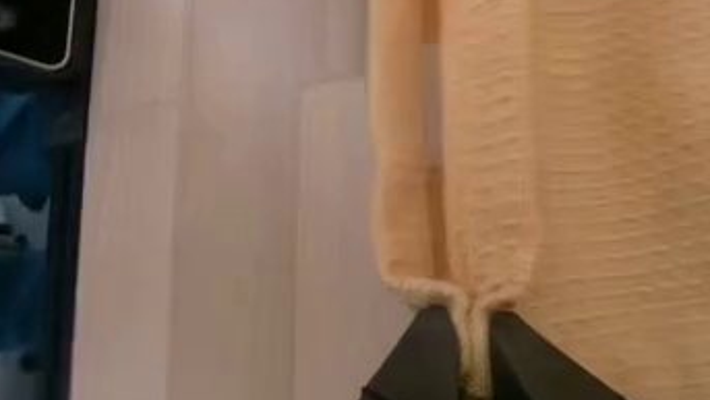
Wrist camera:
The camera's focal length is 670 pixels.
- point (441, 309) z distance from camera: 0.103 m.
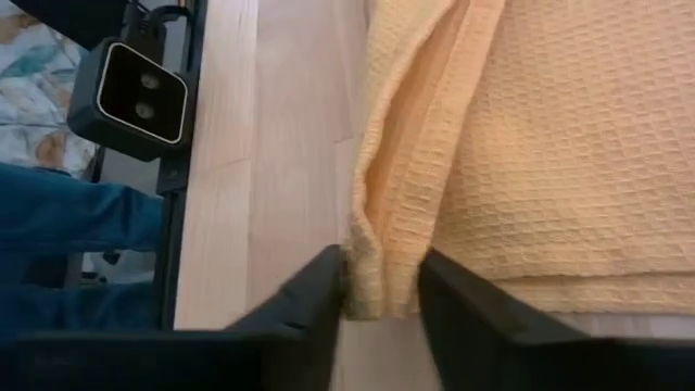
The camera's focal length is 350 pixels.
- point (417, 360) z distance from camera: 0.118 m.
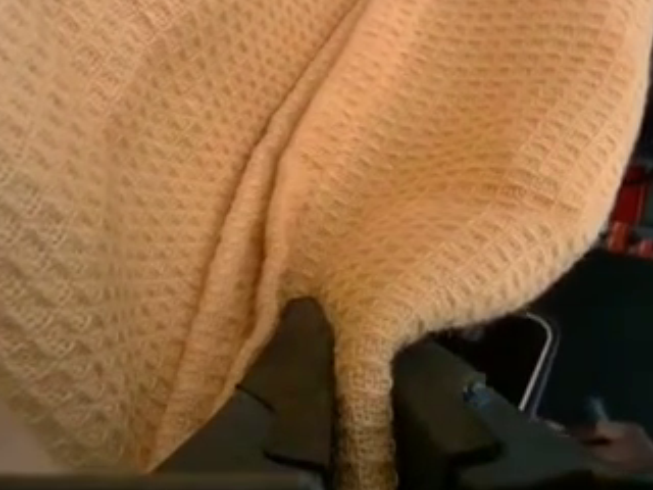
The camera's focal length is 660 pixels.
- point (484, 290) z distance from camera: 0.096 m.
